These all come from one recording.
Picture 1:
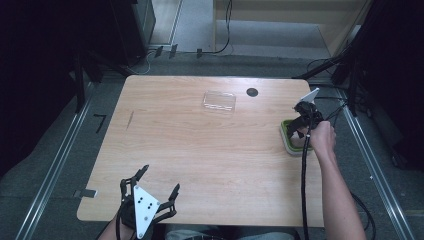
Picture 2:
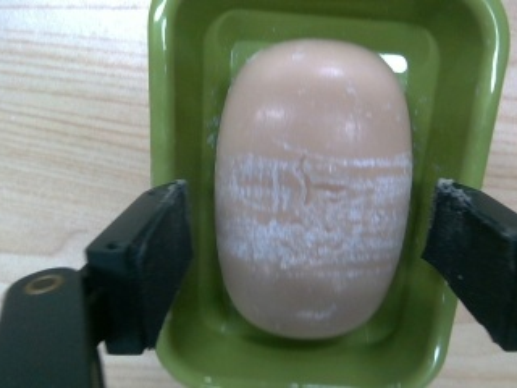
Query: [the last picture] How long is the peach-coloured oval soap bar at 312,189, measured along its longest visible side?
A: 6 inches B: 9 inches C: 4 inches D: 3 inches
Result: D
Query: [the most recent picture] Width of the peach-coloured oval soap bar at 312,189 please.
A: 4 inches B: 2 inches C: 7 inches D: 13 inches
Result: B
